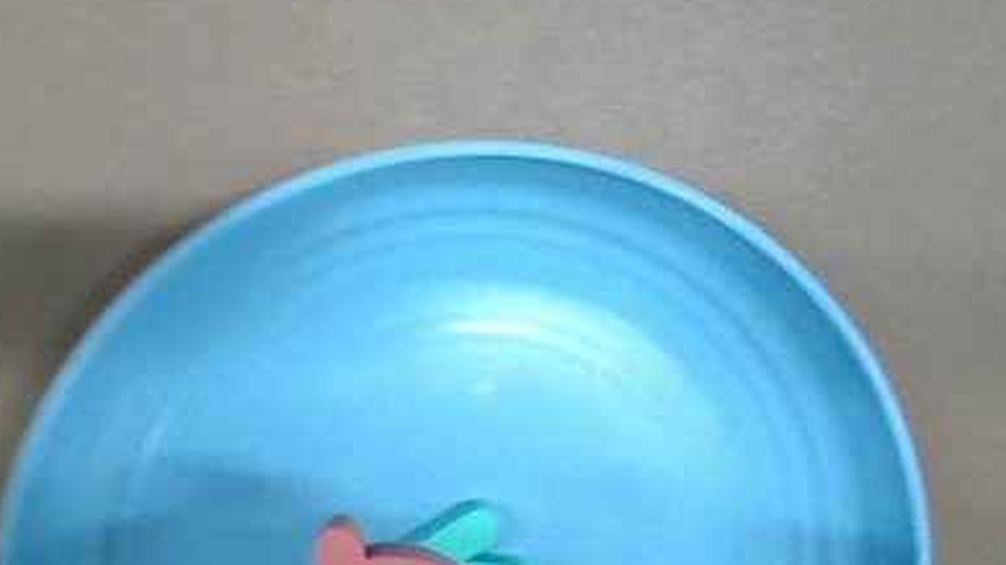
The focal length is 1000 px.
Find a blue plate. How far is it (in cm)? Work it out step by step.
Pixel: (540, 336)
Opposite edges: (20, 460), (918, 469)
Apparent size = √((918 - 20)² + (469 - 460)²) = 898 px
Physical size ≈ 18.3 cm
Depth = focal length × physical size / apparent size = 1000 × 18.3 / 898 = 20.4 cm
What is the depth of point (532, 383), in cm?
22.1
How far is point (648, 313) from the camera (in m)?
0.219
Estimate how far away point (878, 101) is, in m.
0.227
